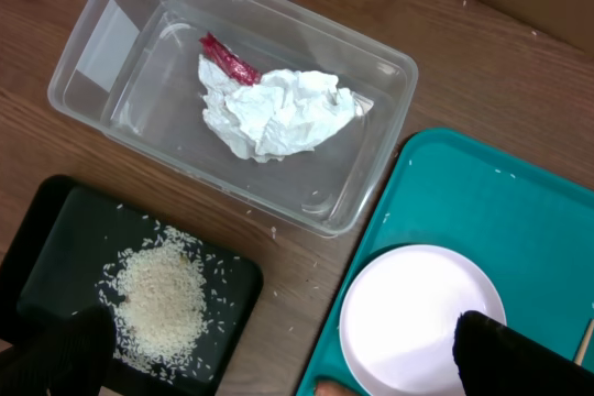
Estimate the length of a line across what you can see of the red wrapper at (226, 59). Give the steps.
True span ≈ 8.0 cm
Edges: (200, 39), (255, 83)
Span in pixels = √((255 - 200)² + (83 - 39)²) = 70 px
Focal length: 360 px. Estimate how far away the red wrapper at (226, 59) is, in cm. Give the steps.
Depth = focal length · true span / span in pixels = 360 · 8.0 / 70 = 41.1 cm
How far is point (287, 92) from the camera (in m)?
0.40
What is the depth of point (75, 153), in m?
0.43
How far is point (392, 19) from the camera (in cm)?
44.7
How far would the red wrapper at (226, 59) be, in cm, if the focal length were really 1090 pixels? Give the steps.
Depth = focal length · true span / span in pixels = 1090 · 8.0 / 70 = 124.6 cm
